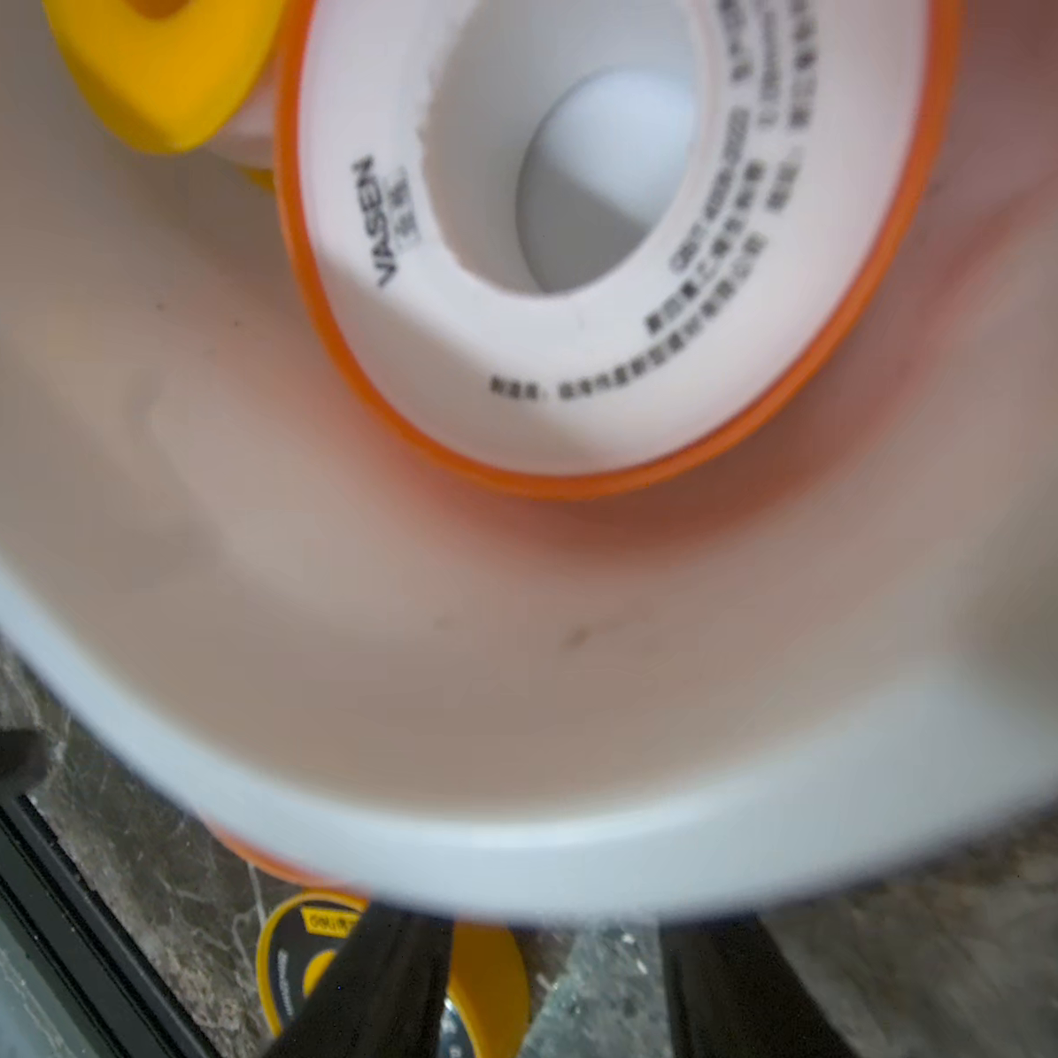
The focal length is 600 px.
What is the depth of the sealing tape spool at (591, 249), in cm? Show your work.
Actual size ≈ 6.8 cm
Edge pixels: (290, 249), (895, 249)
Size in the image = 895 − 290 = 605 px
Depth = focal length × actual size / size in the image = 600 × 6.8 / 605 = 6.7 cm
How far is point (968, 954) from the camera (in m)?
0.09
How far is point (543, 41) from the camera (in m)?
0.07
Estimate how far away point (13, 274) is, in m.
0.07
